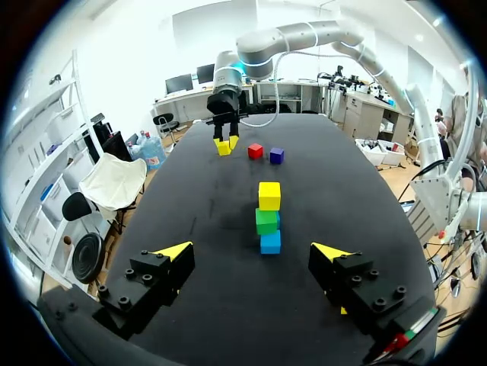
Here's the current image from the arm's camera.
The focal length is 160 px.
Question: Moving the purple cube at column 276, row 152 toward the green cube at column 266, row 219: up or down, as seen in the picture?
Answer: Down.

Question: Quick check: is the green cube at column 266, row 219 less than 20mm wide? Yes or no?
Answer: No.

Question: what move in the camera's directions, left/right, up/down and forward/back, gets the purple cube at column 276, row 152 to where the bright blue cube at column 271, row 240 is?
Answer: Left: 36mm; down: 170mm; back: 177mm.

